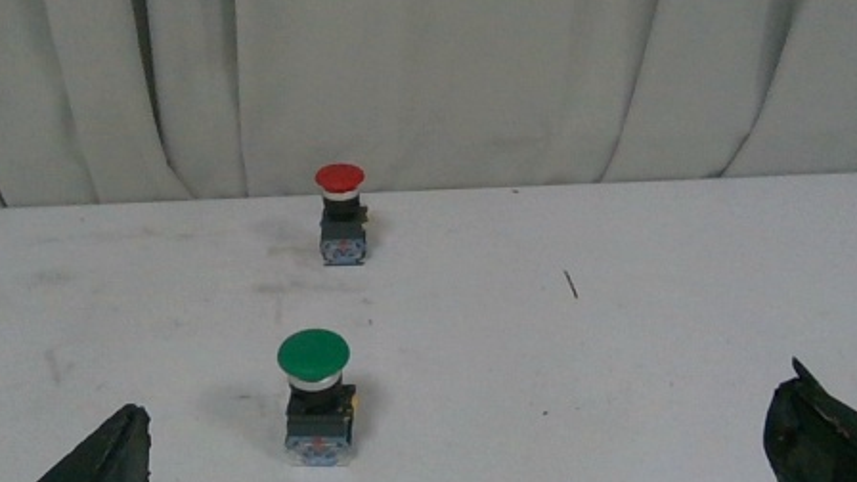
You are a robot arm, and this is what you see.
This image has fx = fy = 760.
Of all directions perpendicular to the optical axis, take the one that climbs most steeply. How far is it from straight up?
32°
